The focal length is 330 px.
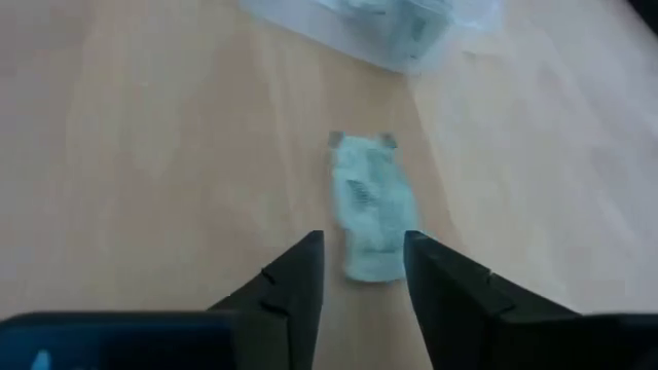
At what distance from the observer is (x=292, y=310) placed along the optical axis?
62 millimetres

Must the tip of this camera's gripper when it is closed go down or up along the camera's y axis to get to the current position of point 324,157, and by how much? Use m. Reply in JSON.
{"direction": "up", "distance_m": 0.030}

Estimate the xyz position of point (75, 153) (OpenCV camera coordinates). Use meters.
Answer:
(-0.080, -0.011, 0.104)

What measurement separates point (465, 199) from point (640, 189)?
0.428 ft

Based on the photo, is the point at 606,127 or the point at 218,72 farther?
the point at 606,127

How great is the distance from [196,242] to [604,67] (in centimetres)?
31.6

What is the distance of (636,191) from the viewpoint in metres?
0.191

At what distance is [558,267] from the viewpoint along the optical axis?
14.5 centimetres

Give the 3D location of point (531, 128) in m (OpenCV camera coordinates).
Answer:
(0.114, -0.033, 0.187)

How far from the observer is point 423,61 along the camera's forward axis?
0.184m

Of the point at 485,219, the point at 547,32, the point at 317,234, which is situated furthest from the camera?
the point at 547,32

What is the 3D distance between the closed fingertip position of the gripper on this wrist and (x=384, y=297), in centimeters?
2.2

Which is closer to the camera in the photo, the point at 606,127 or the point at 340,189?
the point at 340,189

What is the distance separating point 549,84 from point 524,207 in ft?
0.365

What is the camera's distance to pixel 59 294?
0.284ft

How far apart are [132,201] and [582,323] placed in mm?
112

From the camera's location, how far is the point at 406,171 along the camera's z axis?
0.144 metres

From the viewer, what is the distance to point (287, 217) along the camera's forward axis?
117 mm

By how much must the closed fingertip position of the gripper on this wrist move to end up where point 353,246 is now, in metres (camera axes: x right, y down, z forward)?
(-0.003, 0.002, 0.006)

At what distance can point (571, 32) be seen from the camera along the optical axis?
0.268 m

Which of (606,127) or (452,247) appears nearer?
(452,247)

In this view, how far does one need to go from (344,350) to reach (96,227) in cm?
8.3

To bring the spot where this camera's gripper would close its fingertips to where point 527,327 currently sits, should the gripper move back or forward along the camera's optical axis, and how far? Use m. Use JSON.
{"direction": "back", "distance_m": 0.060}

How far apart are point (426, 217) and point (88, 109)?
13.0 cm

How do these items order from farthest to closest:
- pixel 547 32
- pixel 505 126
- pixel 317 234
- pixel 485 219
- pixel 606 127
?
pixel 547 32, pixel 606 127, pixel 505 126, pixel 485 219, pixel 317 234

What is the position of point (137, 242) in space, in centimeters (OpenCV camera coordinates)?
(-5.7, 1.6, 9.8)

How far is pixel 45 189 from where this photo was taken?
0.318 ft
